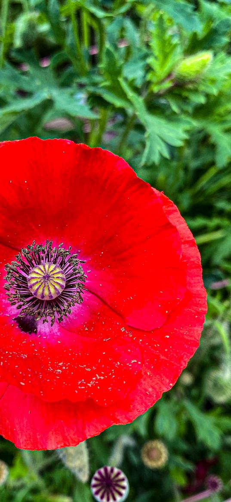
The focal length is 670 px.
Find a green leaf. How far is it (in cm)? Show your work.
Position in the image: (156, 129)
Opposite edges: (121, 78), (169, 156)
Apparent span = sqrt((169 - 121)^2 + (156 - 78)^2) = 92 px
Real span: about 5.3 cm
Depth = focal length * real span / apparent span = 670 * 5.3 / 92 = 38.6 cm
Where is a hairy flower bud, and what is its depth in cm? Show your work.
Position in the image: (193, 66)
Opposite edges: (176, 76), (212, 54)
Apparent span = sqrt((212 - 176)^2 + (76 - 54)^2) = 42 px
Real span: about 2.4 cm
Depth = focal length * real span / apparent span = 670 * 2.4 / 42 = 38.3 cm
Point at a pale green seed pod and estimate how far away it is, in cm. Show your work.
Position in the image: (76, 460)
Opposite edges: (69, 446), (87, 480)
Apparent span = sqrt((87 - 69)^2 + (480 - 446)^2) = 38 px
Real span: about 1.9 cm
Depth = focal length * real span / apparent span = 670 * 1.9 / 38 = 33.5 cm
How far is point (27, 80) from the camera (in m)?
0.429
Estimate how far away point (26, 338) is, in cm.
32.1
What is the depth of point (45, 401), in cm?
29.6
